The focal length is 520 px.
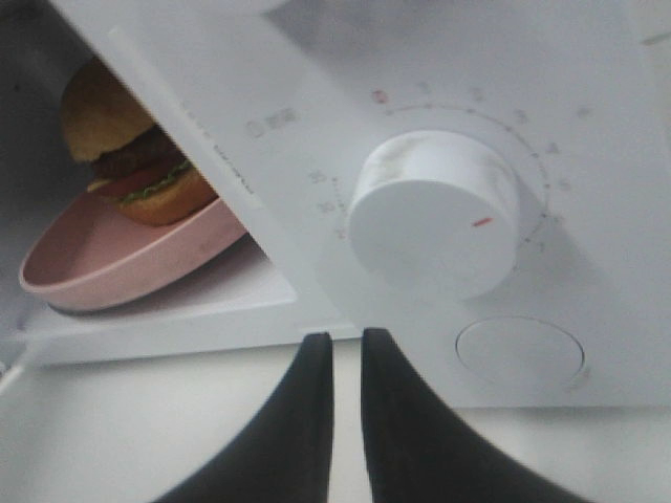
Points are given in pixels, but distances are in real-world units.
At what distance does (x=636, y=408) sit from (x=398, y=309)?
0.297 ft

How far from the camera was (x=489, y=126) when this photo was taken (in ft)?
0.35

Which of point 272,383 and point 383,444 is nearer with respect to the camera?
point 383,444

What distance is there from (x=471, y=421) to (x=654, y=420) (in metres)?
0.06

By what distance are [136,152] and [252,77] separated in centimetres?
22.6

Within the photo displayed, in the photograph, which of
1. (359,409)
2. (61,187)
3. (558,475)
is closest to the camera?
(359,409)

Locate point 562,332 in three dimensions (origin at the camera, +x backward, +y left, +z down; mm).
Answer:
(-143, -61, 27)

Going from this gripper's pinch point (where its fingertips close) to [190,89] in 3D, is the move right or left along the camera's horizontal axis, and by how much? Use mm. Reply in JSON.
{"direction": "left", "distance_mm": 34}

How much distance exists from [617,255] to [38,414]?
0.34m

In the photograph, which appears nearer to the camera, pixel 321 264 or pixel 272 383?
pixel 321 264

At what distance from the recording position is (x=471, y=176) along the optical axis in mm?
103

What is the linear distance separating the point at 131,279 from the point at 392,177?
19.7 cm

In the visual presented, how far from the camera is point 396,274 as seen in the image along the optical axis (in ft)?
0.40

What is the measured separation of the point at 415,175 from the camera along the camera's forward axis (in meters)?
0.10

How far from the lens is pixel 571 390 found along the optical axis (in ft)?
0.52

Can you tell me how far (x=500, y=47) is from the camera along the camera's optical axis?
0.10m

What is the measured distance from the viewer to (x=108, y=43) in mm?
120

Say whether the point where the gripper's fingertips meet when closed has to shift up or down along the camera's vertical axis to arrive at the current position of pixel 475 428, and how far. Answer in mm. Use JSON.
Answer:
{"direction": "down", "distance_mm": 41}

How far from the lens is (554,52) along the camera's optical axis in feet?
0.31

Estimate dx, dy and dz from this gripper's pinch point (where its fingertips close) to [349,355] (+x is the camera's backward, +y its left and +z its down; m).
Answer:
(-0.129, -0.006, 0.027)

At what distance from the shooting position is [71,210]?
390 mm

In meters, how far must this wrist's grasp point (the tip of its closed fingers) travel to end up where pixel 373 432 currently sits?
0.04

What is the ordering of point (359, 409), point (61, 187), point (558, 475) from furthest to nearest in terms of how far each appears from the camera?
point (61, 187)
point (558, 475)
point (359, 409)

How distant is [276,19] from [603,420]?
163 mm

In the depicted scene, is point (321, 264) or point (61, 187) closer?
point (321, 264)

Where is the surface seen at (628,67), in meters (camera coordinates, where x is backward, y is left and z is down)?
(-0.094, -0.052, -0.029)

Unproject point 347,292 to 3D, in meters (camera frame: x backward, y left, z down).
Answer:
(-0.158, -0.003, 0.018)
